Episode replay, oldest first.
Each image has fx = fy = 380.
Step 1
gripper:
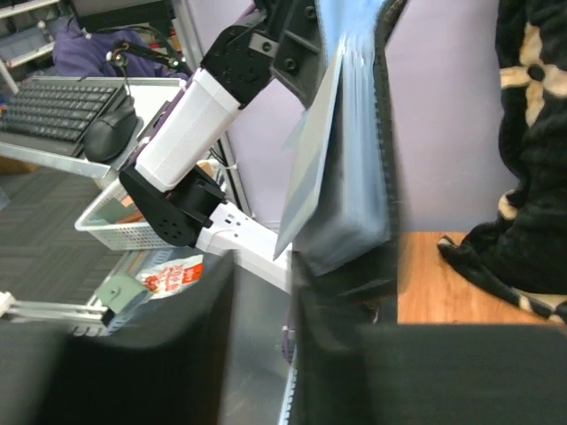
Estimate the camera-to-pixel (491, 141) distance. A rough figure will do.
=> 26 inches.
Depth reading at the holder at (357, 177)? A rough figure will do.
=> 4 inches.
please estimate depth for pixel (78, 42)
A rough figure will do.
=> 47 inches.
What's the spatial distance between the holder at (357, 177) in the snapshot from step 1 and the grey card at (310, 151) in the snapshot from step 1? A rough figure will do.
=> 1 inch.
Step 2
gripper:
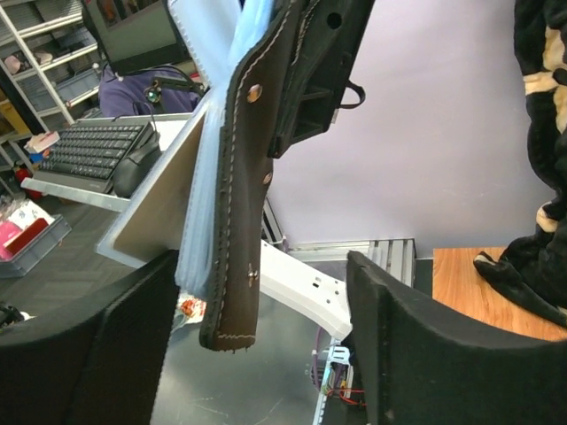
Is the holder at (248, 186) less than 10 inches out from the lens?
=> Yes.
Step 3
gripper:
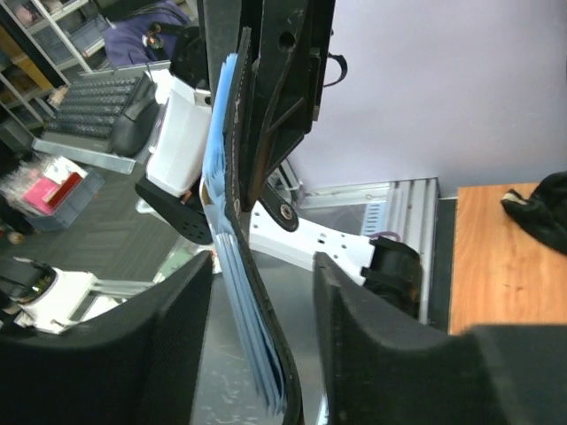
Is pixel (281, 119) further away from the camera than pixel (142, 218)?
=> No.
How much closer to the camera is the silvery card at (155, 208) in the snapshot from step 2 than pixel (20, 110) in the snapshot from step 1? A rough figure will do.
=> 22 inches.
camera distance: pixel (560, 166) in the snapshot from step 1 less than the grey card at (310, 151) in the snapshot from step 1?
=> No.
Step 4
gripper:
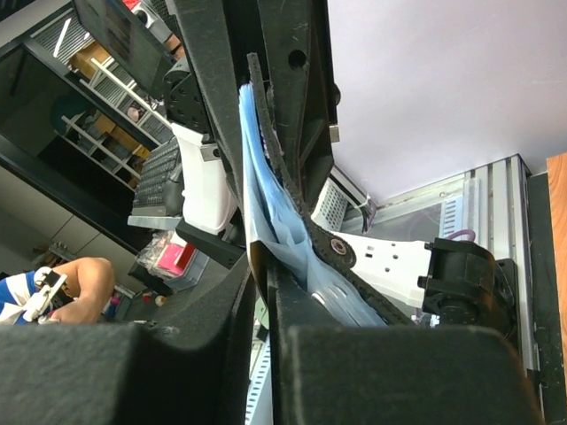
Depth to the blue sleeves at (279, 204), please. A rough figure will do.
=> 4 inches.
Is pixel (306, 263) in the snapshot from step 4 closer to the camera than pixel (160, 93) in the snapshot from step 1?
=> Yes.
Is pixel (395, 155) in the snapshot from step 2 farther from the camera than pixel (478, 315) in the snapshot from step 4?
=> Yes.
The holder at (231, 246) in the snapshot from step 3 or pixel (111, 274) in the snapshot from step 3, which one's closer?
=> The holder at (231, 246) in the snapshot from step 3.
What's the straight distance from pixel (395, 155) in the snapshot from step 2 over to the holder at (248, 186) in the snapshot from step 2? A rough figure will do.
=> 24 inches.
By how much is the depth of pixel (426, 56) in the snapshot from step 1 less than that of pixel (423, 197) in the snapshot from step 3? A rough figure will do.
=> 5 inches.
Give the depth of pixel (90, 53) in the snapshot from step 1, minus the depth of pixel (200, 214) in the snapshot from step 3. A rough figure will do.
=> 28 inches.
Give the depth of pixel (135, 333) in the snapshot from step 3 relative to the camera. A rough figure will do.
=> 3 inches.
